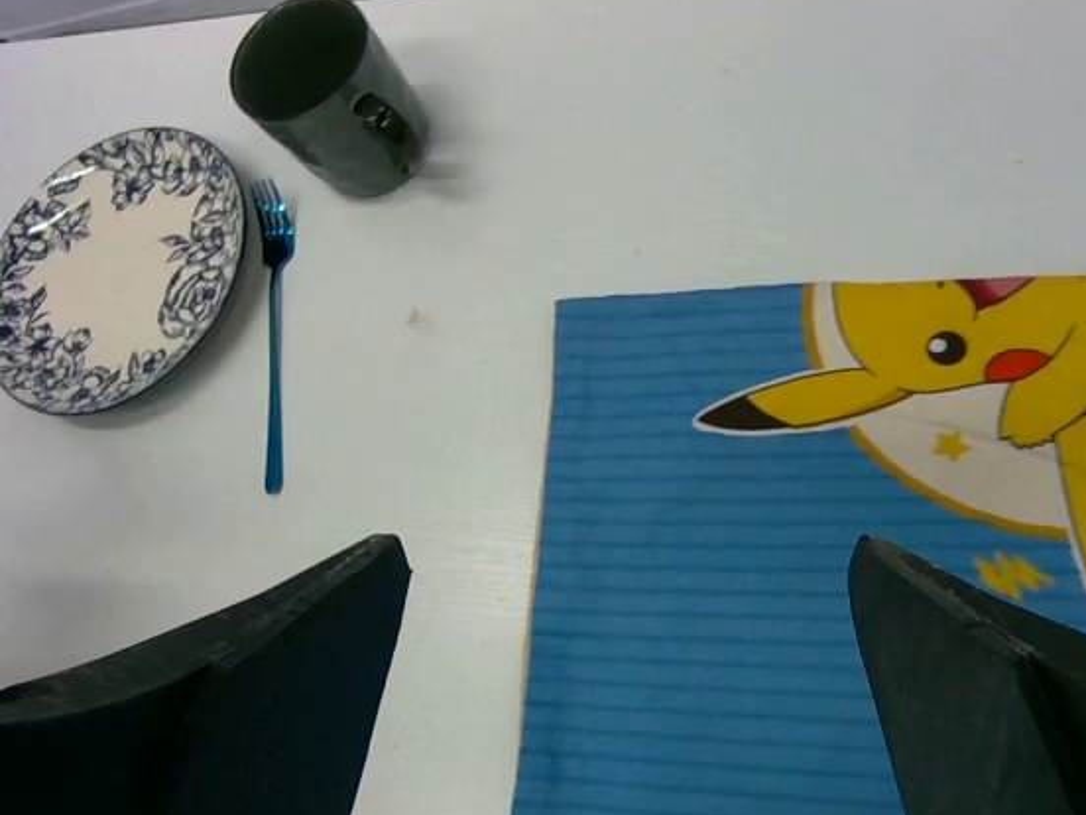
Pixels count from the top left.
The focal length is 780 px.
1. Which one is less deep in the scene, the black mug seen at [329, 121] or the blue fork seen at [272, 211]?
black mug
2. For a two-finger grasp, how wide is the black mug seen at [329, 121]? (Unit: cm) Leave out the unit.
8
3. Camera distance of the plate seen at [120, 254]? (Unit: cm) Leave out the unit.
54
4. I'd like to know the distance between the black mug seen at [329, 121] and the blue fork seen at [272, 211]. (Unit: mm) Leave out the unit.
115
